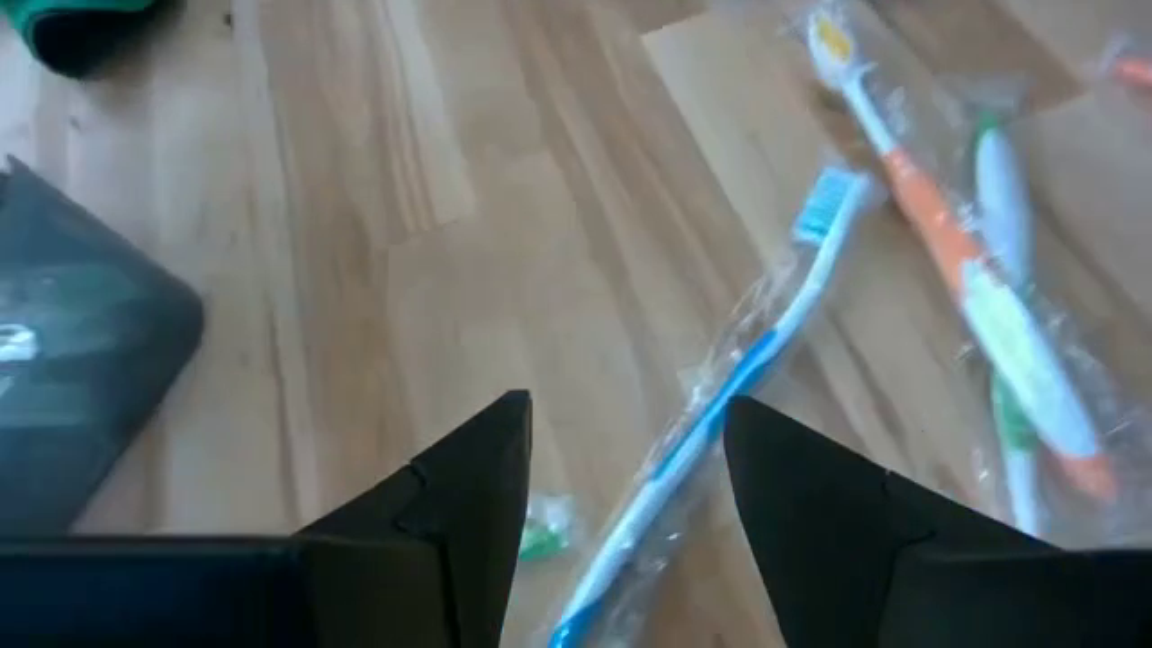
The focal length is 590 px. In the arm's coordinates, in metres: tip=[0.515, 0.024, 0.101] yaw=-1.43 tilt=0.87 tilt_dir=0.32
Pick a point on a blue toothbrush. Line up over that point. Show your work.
Blue toothbrush: pixel (762, 346)
Going straight down, the gripper lands at: (664, 508)
Gap right in the image ≈ 0.034 m
Gap up in the image ≈ 0.047 m
Image right, in the arm's axes = (cos(yaw), sin(yaw)) = (cos(-1.43), sin(-1.43)) = (0.140, -0.990)
Image up, in the arm's axes = (-sin(yaw), cos(yaw)) = (0.990, 0.140)
Move = gap right × image right + gap up × image up = 0.034 × (0.140, -0.990) + 0.047 × (0.990, 0.140) = (0.051, -0.027) m
Goal = tip + move = (0.515, 0.024) + (0.051, -0.027) = (0.566, -0.003) m
Distance to move = √(0.051² + (-0.027)²) = 0.058 m
Lined up to begin with (within 0.02 m)? 0.058 ≥ 0.02, so no
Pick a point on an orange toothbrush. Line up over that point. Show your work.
Orange toothbrush: pixel (953, 252)
Going straight down, the gripper lands at: (664, 508)
Gap right in the image ≈ 0.095 m
Gap up in the image ≈ 0.071 m
Image right, in the arm's axes = (cos(yaw), sin(yaw)) = (cos(-1.43), sin(-1.43)) = (0.140, -0.990)
Image up, in the arm's axes = (-sin(yaw), cos(yaw)) = (0.990, 0.140)
Move = gap right × image right + gap up × image up = 0.095 × (0.140, -0.990) + 0.071 × (0.990, 0.140) = (0.084, -0.084) m
Goal = tip + move = (0.515, 0.024) + (0.084, -0.084) = (0.599, -0.060) m
Distance to move = √(0.084² + (-0.084)²) = 0.119 m
Lined up to begin with (within 0.02 m)? 0.119 ≥ 0.02, so no
